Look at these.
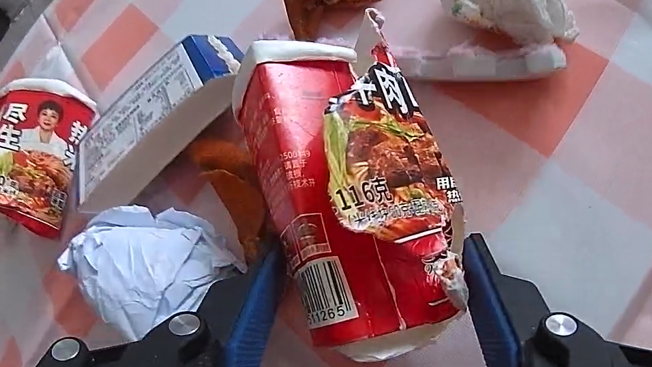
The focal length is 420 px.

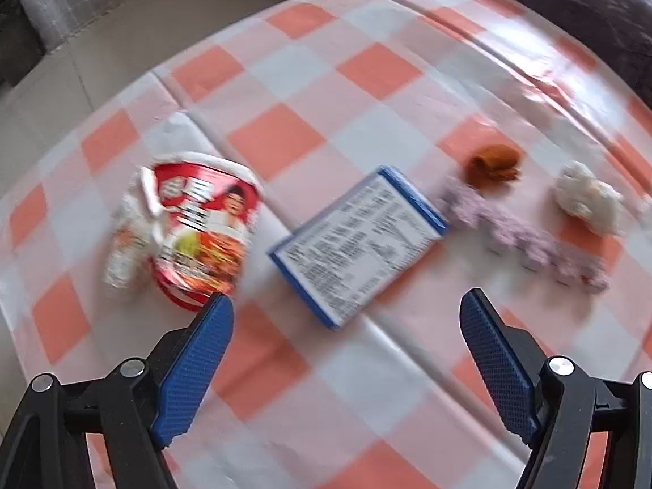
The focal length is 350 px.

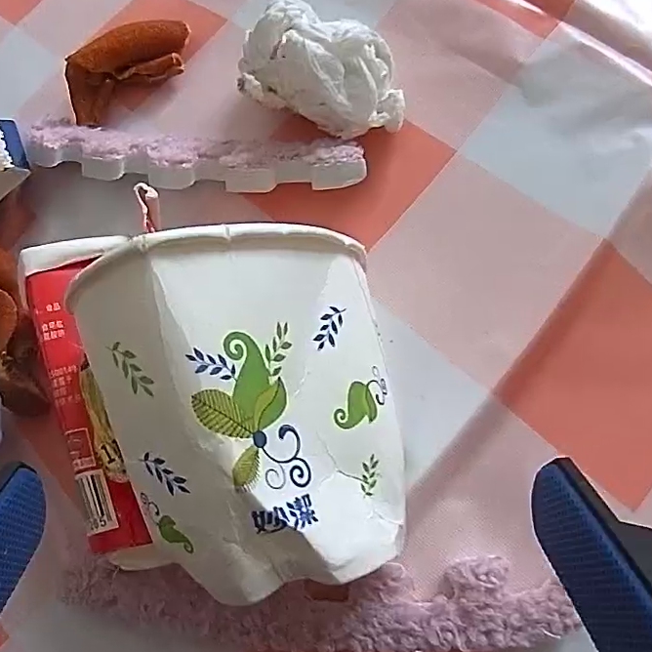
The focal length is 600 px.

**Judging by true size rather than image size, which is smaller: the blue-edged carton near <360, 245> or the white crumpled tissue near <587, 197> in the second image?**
the white crumpled tissue

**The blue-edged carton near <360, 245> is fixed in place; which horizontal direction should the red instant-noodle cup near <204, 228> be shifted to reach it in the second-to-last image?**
right

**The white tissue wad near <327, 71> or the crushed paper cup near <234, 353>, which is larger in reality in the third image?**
the crushed paper cup

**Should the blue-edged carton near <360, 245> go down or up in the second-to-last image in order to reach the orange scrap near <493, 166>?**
up

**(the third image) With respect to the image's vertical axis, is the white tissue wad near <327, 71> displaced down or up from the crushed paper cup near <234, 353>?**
up

